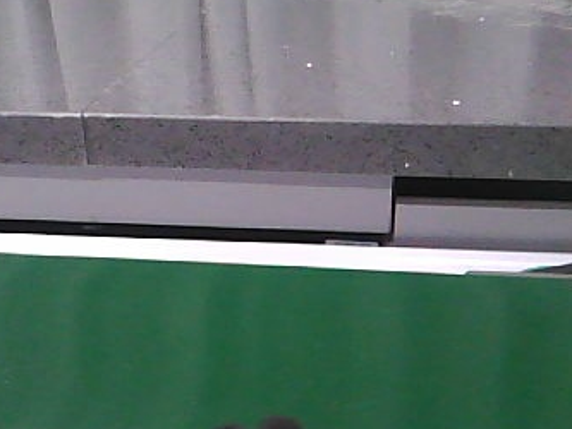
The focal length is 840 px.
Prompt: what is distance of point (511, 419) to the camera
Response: About 315 mm

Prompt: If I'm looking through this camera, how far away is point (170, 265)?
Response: About 432 mm

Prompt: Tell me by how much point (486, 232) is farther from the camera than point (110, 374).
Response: About 279 mm

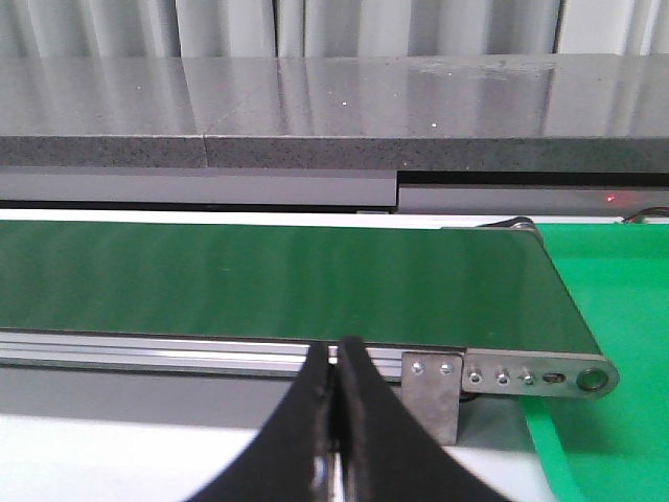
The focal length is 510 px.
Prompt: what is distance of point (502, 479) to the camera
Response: About 296 mm

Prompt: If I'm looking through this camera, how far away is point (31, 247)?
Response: About 407 mm

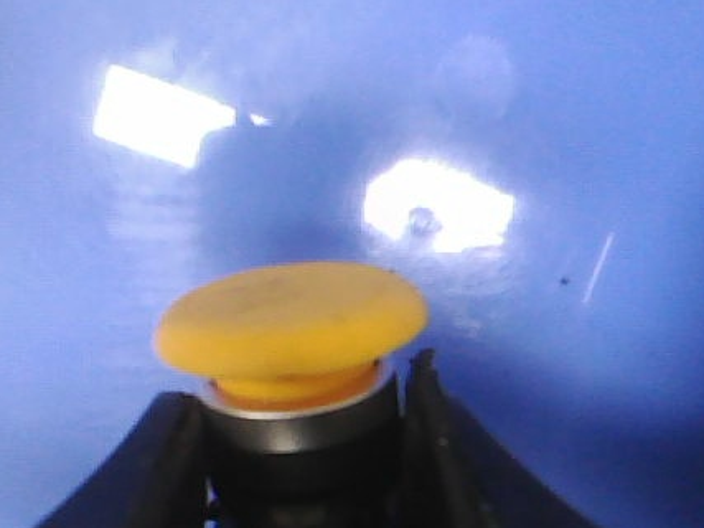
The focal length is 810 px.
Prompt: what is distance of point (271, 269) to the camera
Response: About 134 mm

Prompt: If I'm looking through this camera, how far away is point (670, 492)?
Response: About 178 mm

